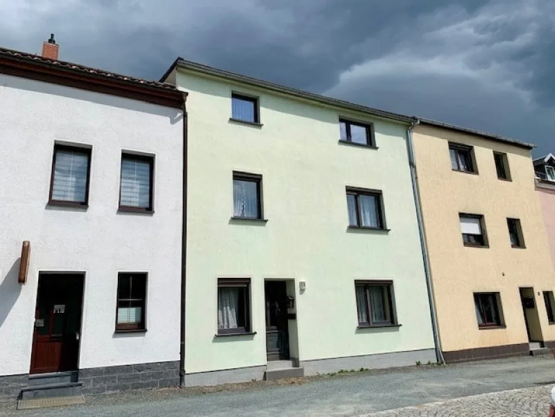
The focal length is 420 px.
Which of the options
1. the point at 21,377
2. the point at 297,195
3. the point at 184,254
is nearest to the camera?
the point at 21,377

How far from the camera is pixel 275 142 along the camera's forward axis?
45.5ft

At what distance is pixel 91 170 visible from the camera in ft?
35.2

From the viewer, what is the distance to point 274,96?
1437 cm

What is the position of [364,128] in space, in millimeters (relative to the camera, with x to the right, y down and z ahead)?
(3414, -3142, 16422)

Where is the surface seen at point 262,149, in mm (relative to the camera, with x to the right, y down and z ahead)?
(-482, -1917, 13539)

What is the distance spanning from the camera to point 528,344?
1689 centimetres

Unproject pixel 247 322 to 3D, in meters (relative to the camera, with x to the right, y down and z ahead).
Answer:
(-0.86, 3.26, 11.96)

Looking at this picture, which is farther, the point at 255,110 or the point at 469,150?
the point at 469,150

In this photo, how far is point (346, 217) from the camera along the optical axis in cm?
1441

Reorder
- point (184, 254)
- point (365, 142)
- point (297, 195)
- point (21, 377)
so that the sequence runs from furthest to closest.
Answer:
point (365, 142) → point (297, 195) → point (184, 254) → point (21, 377)

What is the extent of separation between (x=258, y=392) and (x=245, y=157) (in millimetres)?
6784

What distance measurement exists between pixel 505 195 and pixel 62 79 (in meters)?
17.9

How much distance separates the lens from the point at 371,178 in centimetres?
1553

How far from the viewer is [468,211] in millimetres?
17328

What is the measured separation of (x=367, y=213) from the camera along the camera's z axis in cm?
1525

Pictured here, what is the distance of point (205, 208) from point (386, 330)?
7.27 meters

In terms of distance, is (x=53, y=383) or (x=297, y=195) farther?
(x=297, y=195)

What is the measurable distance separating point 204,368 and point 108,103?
750 centimetres

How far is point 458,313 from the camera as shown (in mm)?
15617

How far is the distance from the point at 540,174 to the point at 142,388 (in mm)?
22246

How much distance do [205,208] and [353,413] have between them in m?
6.69

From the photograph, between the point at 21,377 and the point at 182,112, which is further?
the point at 182,112
